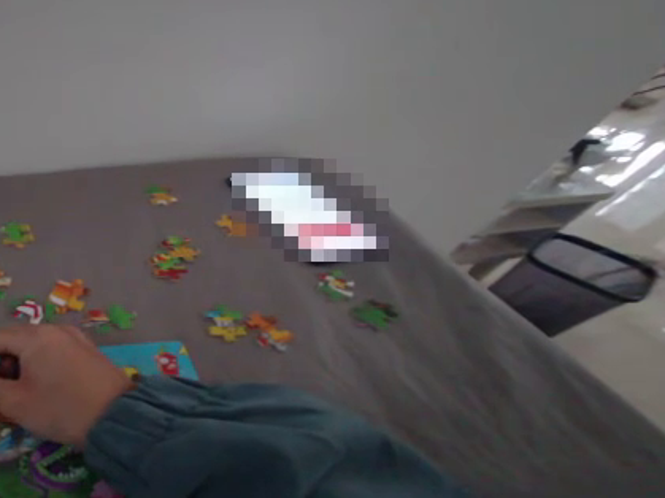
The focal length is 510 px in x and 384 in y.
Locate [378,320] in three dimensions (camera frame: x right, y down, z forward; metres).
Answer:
(0.031, 0.073, 0.452)

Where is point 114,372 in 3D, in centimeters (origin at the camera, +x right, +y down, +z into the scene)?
(-10.6, 8.9, 25.4)

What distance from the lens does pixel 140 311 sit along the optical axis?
1.198ft

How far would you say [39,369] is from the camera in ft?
0.759

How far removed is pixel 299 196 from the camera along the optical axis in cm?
56.0

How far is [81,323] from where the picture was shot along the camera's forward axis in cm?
33.5

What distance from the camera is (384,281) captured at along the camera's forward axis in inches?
19.44

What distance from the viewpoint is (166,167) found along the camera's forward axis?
1.796ft

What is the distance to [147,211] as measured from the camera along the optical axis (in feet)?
1.519

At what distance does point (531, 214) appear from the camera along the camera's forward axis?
1.531 metres

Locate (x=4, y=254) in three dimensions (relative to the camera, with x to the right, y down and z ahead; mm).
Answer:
(-245, 5, 352)

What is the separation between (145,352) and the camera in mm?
339
